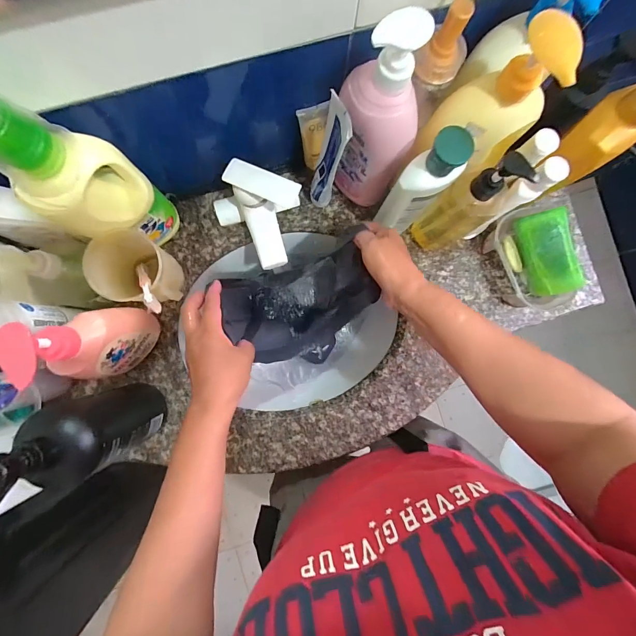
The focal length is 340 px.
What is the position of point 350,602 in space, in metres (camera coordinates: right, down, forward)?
(0.021, 0.179, 0.212)

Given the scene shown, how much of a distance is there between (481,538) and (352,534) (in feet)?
0.313

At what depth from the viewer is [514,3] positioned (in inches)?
13.54

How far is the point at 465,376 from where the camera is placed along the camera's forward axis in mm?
349

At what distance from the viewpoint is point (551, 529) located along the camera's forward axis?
0.201m

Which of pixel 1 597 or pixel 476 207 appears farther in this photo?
pixel 1 597

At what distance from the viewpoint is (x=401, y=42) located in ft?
0.926

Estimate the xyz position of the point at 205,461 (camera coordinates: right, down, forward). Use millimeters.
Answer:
(-112, 143, 336)

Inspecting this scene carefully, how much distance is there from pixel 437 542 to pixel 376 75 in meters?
0.401

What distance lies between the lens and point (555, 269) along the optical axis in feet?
1.567

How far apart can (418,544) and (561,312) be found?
0.484m

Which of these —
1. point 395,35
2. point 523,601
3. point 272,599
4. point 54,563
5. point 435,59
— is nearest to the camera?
point 523,601

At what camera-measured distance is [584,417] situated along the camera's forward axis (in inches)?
11.08

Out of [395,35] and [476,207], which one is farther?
[476,207]

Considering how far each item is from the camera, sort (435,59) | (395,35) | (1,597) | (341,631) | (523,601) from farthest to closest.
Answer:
(1,597)
(435,59)
(395,35)
(341,631)
(523,601)

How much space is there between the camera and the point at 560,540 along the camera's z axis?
7.56 inches

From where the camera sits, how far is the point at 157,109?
399mm

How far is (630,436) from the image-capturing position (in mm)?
264

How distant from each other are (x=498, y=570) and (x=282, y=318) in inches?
19.29

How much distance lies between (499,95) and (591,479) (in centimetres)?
34.7

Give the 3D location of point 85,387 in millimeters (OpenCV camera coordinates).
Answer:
(-344, 102, 496)

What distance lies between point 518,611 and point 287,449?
37.2 centimetres
